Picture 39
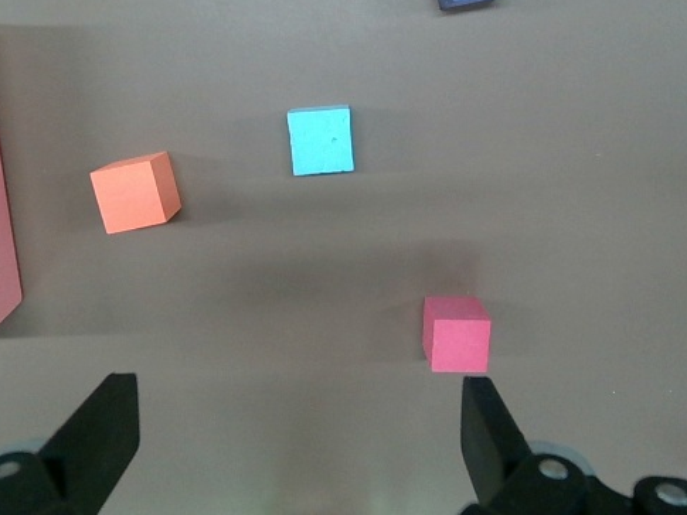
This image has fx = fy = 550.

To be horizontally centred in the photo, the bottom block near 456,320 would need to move left.
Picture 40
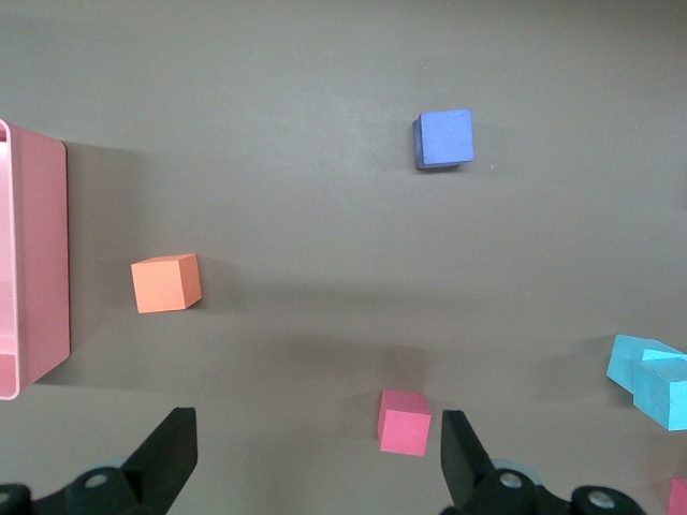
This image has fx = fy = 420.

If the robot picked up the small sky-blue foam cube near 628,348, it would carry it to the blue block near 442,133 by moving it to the left in the frame.
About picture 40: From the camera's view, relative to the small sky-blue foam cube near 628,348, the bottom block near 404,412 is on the left.
